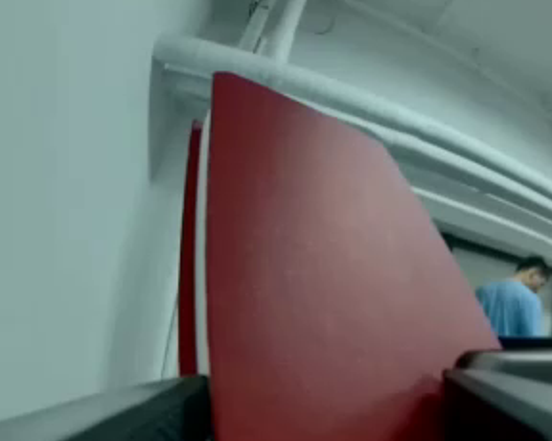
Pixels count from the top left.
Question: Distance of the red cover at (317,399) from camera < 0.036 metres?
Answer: nope

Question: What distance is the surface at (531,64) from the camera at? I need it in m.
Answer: 1.80 metres

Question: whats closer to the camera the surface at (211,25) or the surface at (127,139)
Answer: the surface at (127,139)

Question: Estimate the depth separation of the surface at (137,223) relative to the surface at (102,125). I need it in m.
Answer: 0.56 metres

